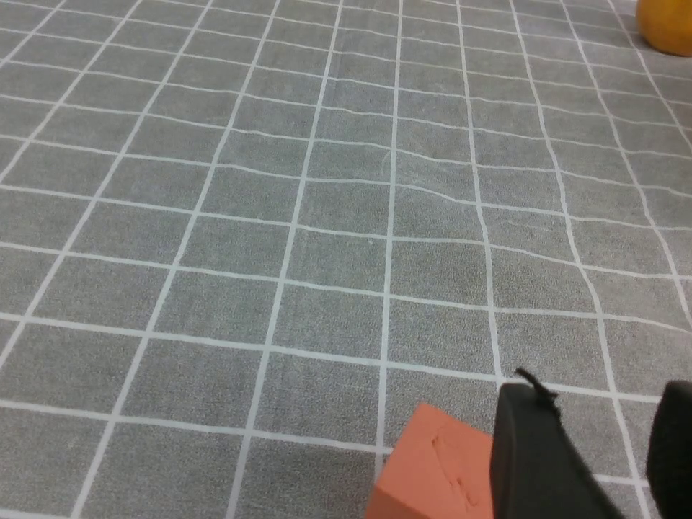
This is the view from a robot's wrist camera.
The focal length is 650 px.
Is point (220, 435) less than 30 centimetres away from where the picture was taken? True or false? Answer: True
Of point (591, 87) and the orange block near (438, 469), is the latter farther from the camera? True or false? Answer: False
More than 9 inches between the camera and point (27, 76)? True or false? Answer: True
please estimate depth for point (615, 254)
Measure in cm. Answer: 34.4 centimetres
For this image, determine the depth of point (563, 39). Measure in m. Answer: 0.549 metres
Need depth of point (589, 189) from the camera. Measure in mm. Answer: 387 millimetres
